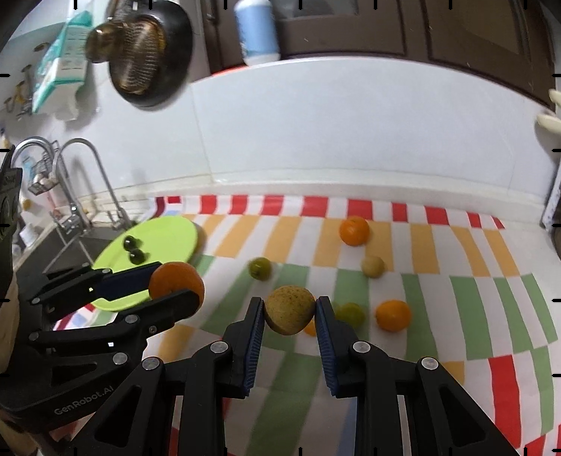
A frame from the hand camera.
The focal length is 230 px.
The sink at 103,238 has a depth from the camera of 0.482 m.
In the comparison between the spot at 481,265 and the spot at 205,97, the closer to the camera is the spot at 481,265.
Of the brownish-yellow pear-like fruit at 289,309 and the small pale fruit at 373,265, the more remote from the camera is the small pale fruit.
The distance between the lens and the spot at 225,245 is 0.344 m.
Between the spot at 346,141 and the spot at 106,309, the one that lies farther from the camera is the spot at 346,141.
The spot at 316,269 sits 0.277 m from the camera.
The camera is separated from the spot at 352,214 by 0.358 m.
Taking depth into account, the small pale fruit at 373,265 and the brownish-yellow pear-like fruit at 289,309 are 0.168 m apart.
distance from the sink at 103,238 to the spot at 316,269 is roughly 0.557 m
